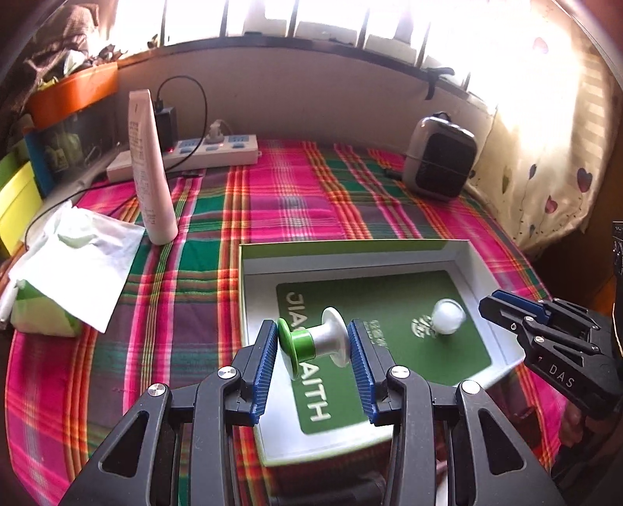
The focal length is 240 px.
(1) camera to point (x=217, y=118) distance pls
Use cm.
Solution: Roughly 40.4 centimeters.
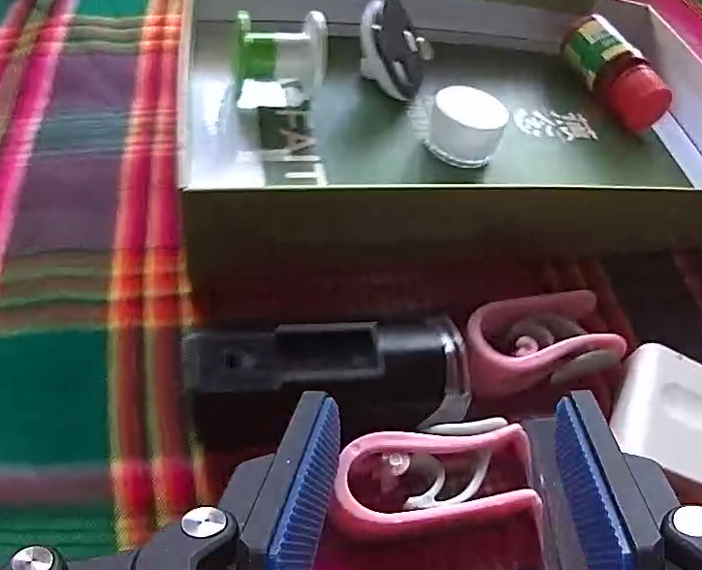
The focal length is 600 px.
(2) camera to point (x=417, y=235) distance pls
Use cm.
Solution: Roughly 16.5 centimeters.
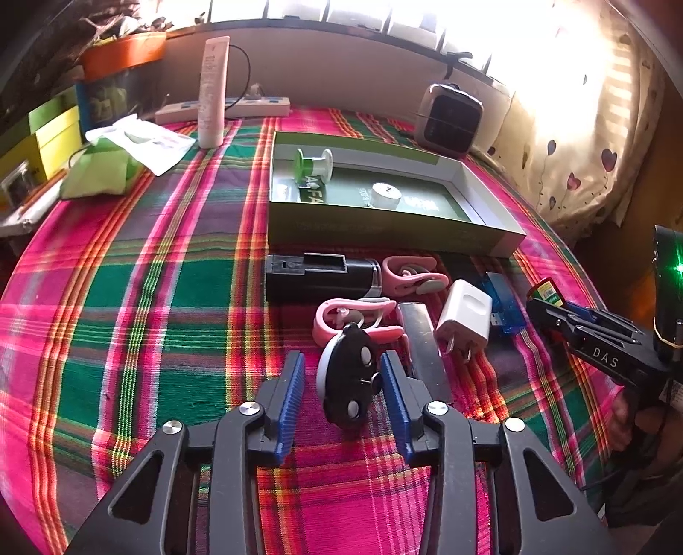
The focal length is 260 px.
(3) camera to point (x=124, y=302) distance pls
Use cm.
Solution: Roughly 12.4 centimeters.
